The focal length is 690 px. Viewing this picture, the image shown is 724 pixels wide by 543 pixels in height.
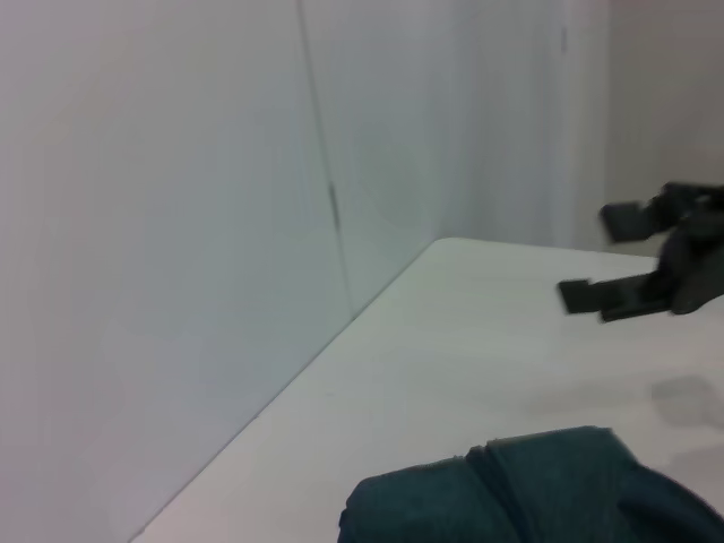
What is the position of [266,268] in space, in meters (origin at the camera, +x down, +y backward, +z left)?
(-0.005, -0.564, 0.072)

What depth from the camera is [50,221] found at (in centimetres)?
38.5

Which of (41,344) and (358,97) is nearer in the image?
(41,344)

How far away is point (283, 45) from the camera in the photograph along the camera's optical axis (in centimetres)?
53.7

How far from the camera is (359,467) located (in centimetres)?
52.1

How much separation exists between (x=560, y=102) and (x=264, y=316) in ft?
2.765

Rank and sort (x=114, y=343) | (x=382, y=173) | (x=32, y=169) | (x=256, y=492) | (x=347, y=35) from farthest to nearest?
(x=382, y=173) > (x=347, y=35) > (x=256, y=492) > (x=114, y=343) > (x=32, y=169)

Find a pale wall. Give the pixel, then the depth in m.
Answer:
(171, 226), 0.464 m

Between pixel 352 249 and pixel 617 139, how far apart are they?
3.542 ft

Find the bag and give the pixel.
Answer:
(532, 498)

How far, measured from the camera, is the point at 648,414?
534 mm

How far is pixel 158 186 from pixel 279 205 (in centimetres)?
13.3

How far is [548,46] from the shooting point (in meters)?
1.106

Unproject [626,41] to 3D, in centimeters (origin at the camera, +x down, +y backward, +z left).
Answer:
(-48.7, -145.0, -56.4)

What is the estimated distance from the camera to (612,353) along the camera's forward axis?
1.996 feet

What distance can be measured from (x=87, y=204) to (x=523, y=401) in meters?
0.365

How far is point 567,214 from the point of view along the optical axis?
1381mm

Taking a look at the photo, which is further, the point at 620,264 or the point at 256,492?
the point at 620,264

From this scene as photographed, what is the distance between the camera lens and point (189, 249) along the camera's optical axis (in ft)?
1.584
